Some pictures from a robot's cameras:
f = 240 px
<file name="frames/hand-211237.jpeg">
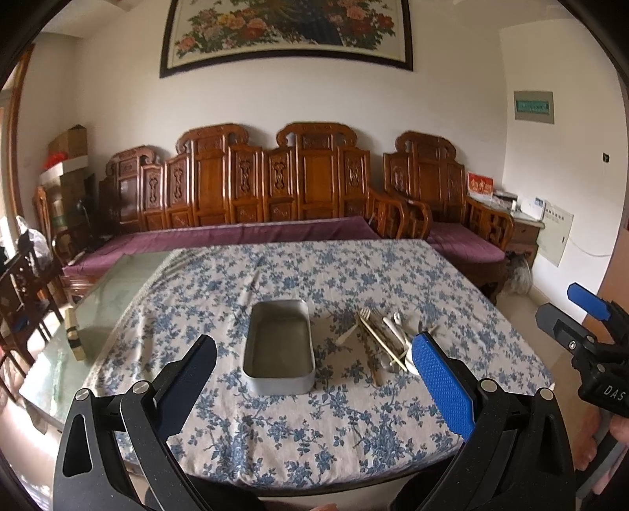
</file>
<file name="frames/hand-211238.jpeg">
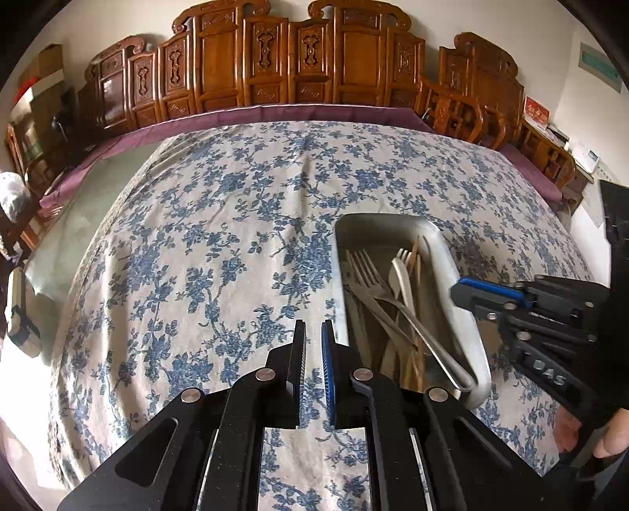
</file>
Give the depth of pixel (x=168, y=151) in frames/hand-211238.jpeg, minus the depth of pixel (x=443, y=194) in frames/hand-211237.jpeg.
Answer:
-110.2 cm
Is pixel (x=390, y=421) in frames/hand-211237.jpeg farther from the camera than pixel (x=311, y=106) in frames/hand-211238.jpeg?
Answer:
no
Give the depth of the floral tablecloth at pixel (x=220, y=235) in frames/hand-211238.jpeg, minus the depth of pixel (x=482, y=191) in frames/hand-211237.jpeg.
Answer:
-124.6 cm
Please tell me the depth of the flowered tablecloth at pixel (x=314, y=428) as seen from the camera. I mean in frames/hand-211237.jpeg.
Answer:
32.0 cm
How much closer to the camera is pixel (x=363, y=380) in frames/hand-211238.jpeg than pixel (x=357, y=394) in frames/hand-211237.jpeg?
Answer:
30.2 cm
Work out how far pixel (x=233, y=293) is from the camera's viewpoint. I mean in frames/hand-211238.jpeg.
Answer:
25.0 cm
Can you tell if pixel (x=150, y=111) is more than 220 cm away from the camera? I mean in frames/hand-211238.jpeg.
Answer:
no
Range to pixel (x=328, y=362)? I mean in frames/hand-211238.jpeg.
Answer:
8.8 cm
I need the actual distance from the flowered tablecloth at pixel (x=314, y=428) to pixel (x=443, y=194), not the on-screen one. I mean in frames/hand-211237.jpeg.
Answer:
174.9 cm
